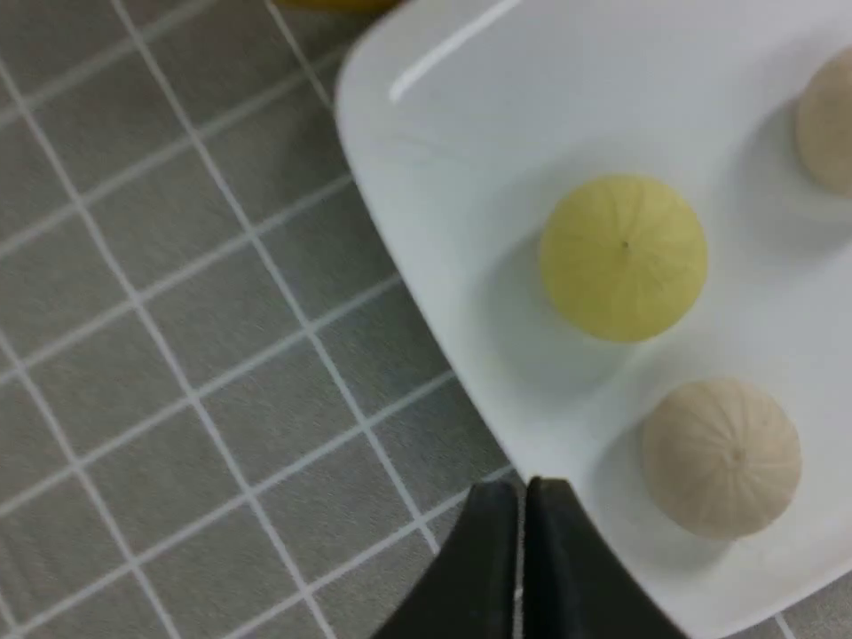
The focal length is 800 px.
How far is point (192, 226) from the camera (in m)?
0.297
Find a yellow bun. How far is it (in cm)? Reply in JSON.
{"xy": [622, 258], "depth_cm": 25.2}
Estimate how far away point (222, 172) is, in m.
0.298
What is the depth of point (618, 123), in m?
0.291
